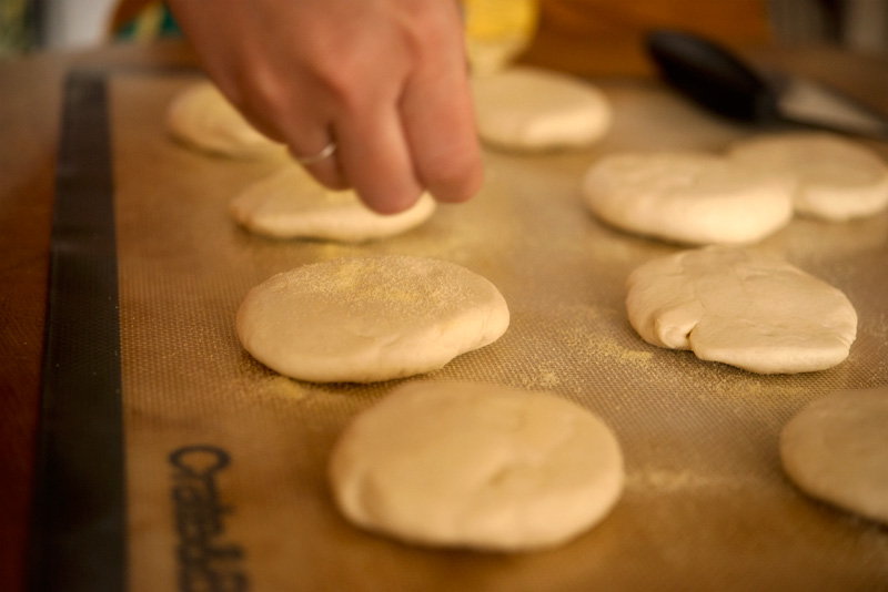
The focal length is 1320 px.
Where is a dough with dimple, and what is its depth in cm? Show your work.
Location: (476, 467)
Edges: (330, 462), (623, 471)
Size in the image = √((623 − 330)² + (471 − 462)²) = 293 px
True size ≈ 8.6 cm
Distance = focal length × true size ÷ size in the image = 1320 × 8.6 ÷ 293 = 38.7 cm
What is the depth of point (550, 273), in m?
0.536
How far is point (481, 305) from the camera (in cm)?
46.6
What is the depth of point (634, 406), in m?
0.444
